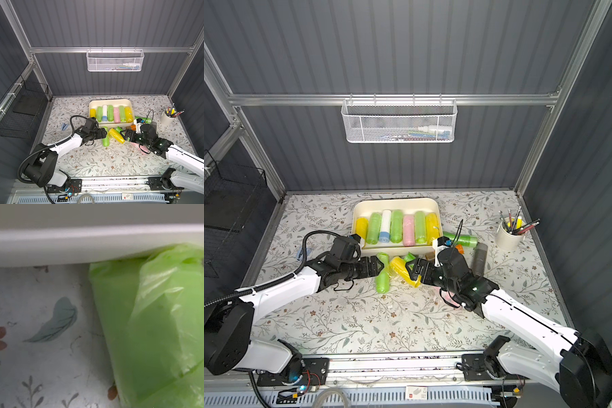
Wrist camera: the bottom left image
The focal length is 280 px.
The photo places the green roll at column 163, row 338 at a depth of 121 millimeters.
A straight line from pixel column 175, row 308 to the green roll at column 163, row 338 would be 14 millimeters long.
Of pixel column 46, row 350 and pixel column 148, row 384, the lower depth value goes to pixel column 148, row 384.
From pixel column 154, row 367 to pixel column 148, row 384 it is 8 millimeters.
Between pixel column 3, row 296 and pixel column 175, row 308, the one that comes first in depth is pixel column 175, row 308.
